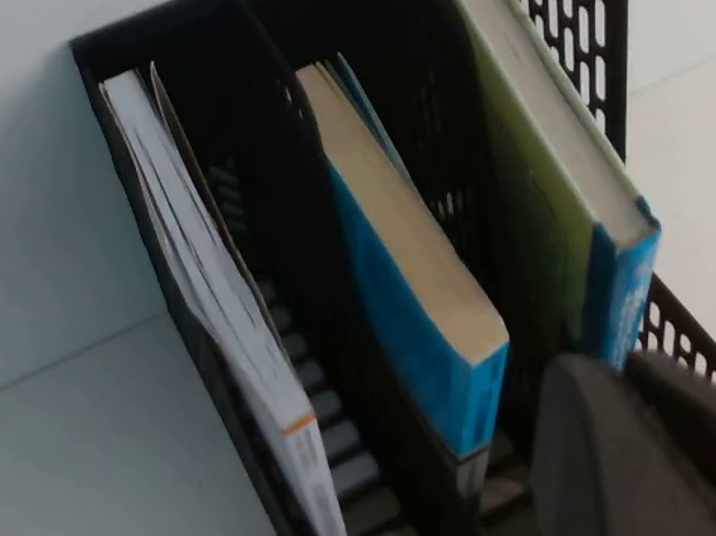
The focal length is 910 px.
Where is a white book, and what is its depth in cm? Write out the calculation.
Pixel: (221, 298)
Edge pixels: (201, 321), (256, 290)
Apparent size = √((256 - 201)² + (321 - 290)²) = 63 px
Actual size ≈ 2.5 cm
Depth = focal length · actual size / apparent size = 910 · 2.5 / 63 = 36.1 cm
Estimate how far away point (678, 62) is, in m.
0.723
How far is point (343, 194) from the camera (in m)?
0.404
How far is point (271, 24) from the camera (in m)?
0.453
